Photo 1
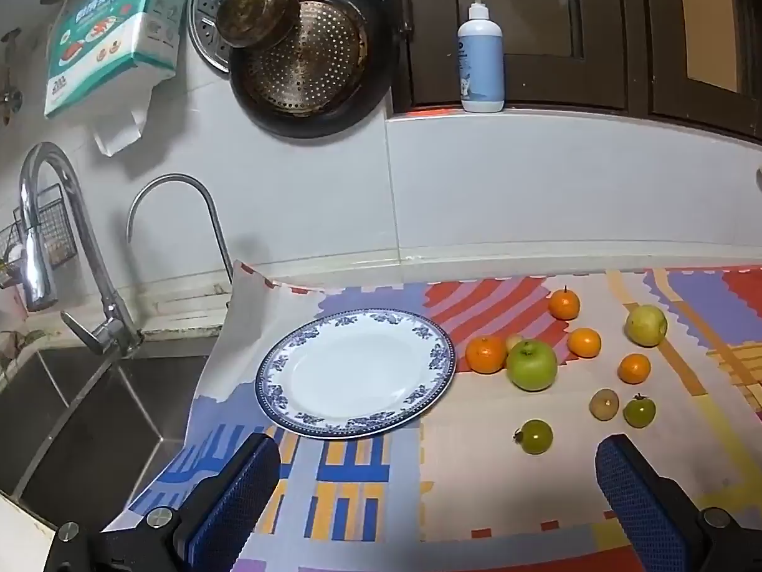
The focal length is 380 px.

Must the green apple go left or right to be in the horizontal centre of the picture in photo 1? left
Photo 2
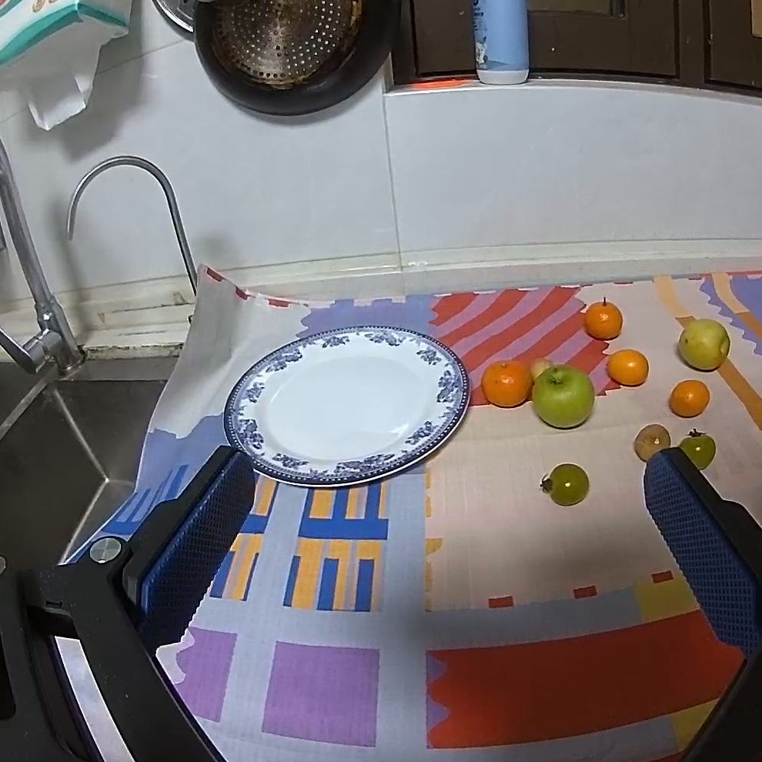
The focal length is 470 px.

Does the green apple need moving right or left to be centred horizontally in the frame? left
